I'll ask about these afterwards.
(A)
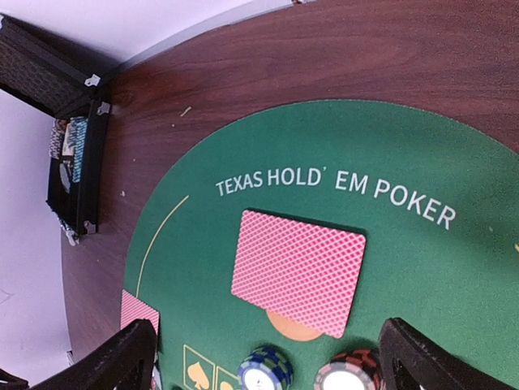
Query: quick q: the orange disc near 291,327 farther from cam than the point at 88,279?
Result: nope
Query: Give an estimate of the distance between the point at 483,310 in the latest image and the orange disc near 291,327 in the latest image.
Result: 11.8 centimetres
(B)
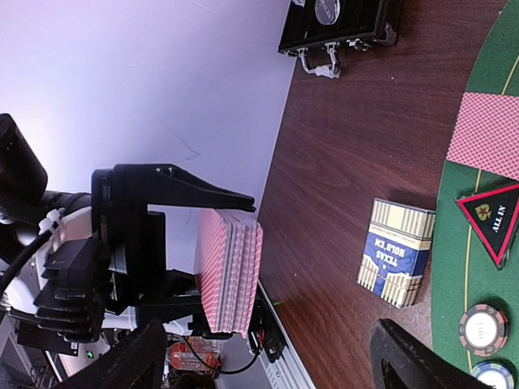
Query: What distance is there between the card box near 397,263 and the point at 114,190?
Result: 23.2 centimetres
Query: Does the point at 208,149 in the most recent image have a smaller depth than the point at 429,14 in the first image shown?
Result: nope
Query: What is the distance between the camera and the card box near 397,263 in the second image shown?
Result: 22.3 centimetres
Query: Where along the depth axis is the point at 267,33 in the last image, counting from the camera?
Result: 50.7 centimetres
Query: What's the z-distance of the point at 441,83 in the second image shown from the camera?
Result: 20.7 centimetres
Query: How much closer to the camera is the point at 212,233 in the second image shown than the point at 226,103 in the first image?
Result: 5.8 centimetres
